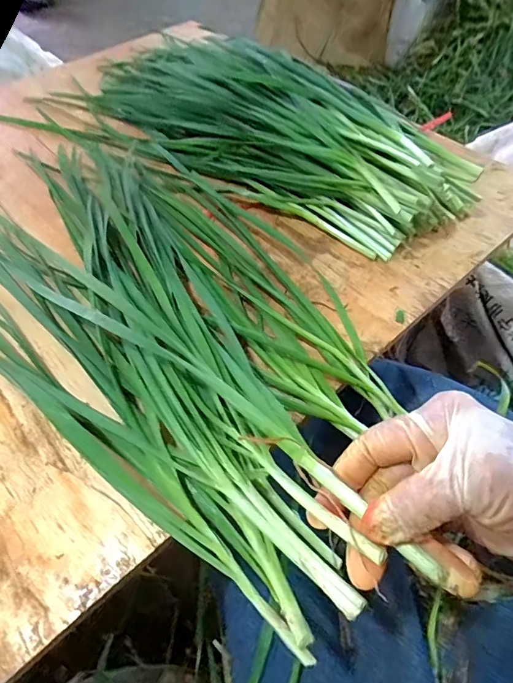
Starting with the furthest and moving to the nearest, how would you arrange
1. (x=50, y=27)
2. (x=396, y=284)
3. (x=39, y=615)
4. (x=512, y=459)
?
(x=50, y=27) > (x=396, y=284) > (x=39, y=615) > (x=512, y=459)

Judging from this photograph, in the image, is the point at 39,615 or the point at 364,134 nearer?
the point at 39,615

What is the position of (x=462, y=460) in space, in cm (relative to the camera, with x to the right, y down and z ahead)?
(8.4, 4.9, 17.7)

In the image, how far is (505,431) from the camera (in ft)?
0.612

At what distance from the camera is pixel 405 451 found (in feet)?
0.676

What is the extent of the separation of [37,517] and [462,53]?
1562mm

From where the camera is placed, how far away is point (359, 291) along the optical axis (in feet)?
1.192

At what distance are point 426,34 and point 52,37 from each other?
4.619ft

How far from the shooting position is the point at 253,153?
0.429 meters

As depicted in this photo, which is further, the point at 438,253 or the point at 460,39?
the point at 460,39

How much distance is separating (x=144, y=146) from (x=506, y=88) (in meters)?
1.200

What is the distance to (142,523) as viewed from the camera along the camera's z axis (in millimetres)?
255

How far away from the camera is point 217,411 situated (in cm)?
26.1

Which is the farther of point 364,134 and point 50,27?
point 50,27

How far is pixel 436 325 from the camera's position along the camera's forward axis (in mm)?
718

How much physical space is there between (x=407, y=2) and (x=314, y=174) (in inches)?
51.06

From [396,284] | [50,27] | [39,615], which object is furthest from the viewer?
[50,27]

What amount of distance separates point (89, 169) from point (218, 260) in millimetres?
195

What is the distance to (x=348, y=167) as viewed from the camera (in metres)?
0.376

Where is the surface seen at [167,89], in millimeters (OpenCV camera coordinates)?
(-100, -284, 488)

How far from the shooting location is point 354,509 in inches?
7.98

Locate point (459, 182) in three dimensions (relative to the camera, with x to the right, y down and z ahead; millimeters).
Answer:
(182, -143, 390)

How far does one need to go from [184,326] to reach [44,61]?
2.357ft
